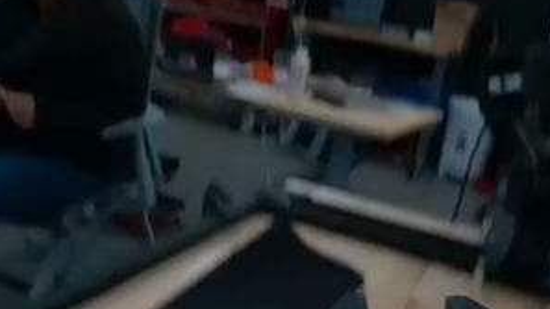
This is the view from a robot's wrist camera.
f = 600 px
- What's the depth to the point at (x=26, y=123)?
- about 170.2cm
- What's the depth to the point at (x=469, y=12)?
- about 453.9cm
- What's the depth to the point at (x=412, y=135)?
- about 229.1cm
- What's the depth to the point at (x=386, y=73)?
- about 483.2cm
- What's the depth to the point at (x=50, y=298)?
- about 52.2cm
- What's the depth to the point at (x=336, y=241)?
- about 78.1cm
